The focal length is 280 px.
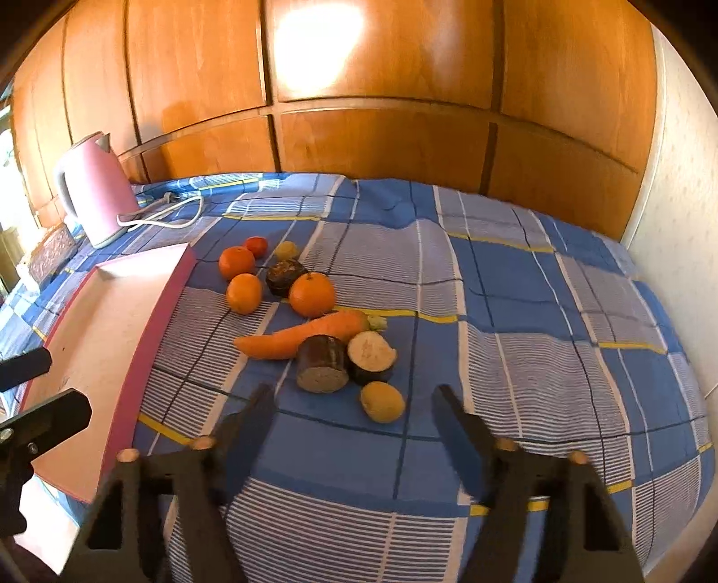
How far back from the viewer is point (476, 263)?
0.966 feet

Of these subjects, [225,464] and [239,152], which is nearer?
[225,464]

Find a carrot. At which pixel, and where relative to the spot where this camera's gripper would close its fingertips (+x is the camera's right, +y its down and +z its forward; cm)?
(329, 326), offset (-1.8, -2.7, 7.1)

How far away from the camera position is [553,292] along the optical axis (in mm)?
259

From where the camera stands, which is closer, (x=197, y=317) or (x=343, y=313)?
(x=343, y=313)

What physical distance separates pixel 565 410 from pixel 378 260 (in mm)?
237

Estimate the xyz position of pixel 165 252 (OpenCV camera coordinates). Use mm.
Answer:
(-236, -77, 284)

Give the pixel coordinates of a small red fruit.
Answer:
[256,245]

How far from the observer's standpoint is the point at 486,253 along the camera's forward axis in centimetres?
30.6

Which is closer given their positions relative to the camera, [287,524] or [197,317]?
[287,524]

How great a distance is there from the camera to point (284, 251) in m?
0.290

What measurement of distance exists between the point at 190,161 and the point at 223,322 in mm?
474

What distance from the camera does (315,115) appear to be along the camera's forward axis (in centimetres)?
38.7

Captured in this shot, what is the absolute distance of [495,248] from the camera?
31.3cm

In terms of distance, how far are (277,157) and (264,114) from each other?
95 mm

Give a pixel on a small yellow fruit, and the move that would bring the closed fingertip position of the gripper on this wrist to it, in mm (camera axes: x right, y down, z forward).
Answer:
[287, 250], offset (-72, -105, 162)

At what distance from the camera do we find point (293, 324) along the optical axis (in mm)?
237

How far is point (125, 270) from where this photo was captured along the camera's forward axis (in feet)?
0.941

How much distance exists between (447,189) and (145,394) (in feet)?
1.582

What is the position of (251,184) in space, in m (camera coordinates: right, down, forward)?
(-0.200, -0.253, 0.479)
